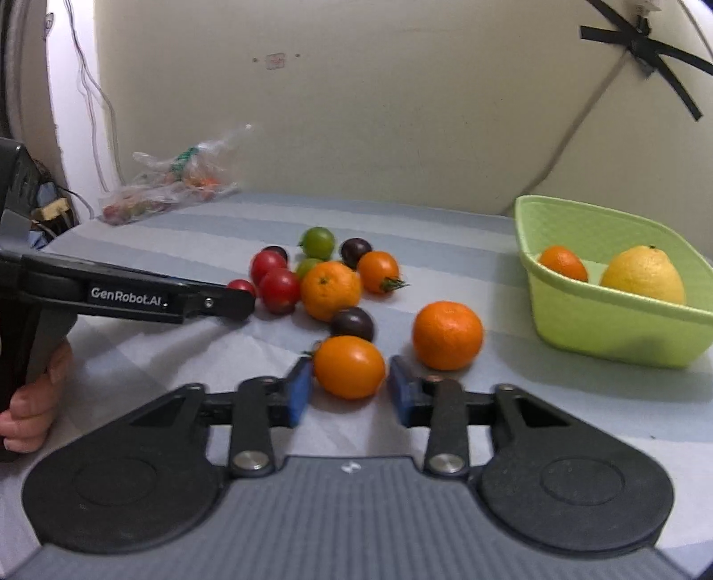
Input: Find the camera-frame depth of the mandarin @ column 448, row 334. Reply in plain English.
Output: Roughly 154 mm from the viewpoint.
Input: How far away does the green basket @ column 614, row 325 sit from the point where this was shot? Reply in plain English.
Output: Estimated at 132 mm.
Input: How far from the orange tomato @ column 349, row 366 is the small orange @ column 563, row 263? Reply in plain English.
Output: My estimate is 150 mm.
